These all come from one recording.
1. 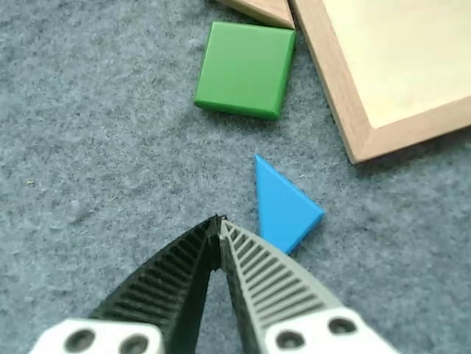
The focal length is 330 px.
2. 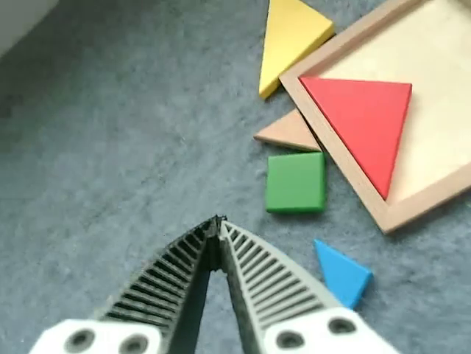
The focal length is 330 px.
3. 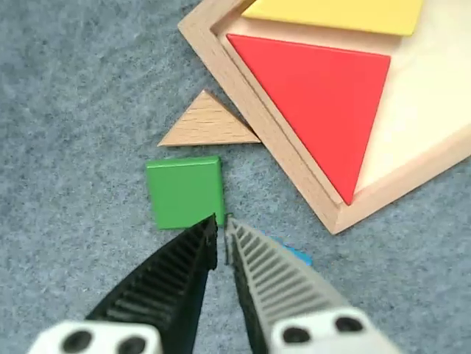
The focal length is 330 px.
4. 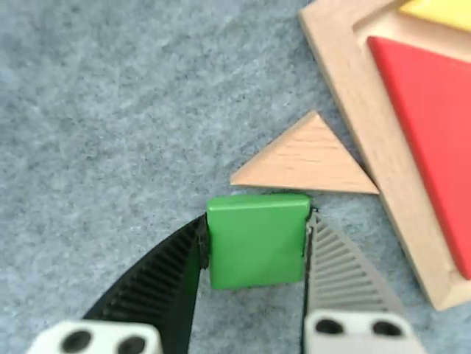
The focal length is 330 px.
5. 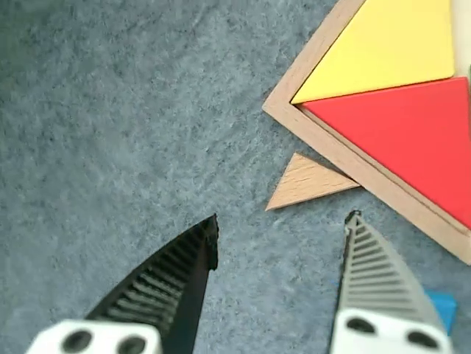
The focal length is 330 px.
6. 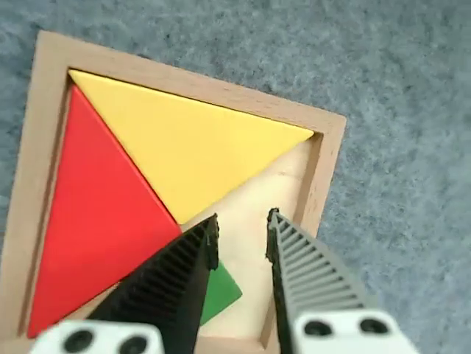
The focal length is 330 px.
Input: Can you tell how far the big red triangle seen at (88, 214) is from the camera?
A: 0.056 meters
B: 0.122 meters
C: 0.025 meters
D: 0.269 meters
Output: B
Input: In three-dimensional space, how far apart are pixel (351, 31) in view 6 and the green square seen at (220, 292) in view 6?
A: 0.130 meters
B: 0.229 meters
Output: A
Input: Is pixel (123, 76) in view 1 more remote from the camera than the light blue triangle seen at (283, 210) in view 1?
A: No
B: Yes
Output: B
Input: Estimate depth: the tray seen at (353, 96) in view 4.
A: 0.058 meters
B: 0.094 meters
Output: B
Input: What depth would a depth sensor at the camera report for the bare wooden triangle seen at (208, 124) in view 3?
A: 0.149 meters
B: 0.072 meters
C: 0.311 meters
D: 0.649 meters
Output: A
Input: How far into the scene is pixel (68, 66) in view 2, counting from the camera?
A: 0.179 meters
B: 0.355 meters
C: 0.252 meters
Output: B
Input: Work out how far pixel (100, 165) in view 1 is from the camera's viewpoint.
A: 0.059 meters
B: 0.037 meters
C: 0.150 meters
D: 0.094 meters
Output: C
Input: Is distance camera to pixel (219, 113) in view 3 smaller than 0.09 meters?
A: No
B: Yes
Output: A
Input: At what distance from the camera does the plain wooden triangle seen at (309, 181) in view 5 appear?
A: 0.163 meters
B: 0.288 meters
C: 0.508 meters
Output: A
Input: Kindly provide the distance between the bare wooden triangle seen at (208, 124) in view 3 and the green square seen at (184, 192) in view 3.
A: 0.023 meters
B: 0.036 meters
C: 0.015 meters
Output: B
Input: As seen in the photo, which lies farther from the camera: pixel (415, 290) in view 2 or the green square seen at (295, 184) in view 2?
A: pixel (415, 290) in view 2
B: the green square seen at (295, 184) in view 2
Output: B
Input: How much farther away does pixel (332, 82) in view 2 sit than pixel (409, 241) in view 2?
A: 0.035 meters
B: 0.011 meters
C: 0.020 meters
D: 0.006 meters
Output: A
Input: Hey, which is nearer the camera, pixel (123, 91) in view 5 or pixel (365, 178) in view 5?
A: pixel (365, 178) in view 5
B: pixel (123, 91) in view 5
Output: A
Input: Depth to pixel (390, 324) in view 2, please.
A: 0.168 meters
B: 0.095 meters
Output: A
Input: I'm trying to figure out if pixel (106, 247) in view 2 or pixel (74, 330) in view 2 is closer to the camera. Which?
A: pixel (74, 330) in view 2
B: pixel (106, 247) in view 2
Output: A
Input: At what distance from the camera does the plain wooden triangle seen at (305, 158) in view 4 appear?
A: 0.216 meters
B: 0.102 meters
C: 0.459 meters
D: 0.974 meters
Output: B
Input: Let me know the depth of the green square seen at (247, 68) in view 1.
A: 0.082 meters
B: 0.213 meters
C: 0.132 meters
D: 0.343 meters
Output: C
